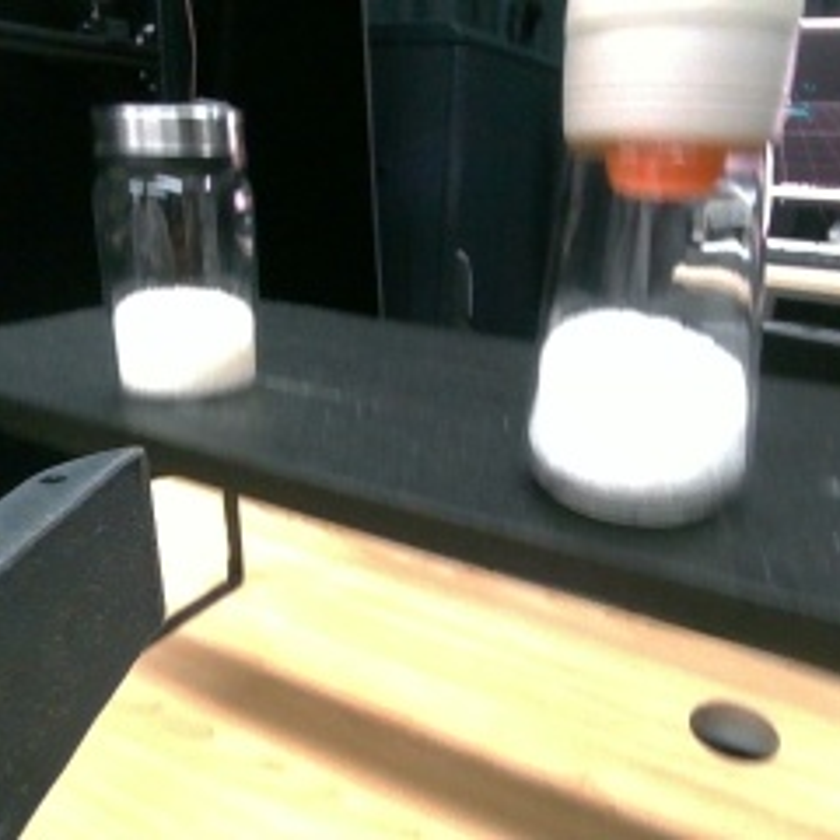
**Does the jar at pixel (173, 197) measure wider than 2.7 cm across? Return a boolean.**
true

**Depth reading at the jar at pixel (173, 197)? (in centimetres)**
About 27.4 cm.

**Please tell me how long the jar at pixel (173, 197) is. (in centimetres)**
I make the jar at pixel (173, 197) about 10.5 cm.

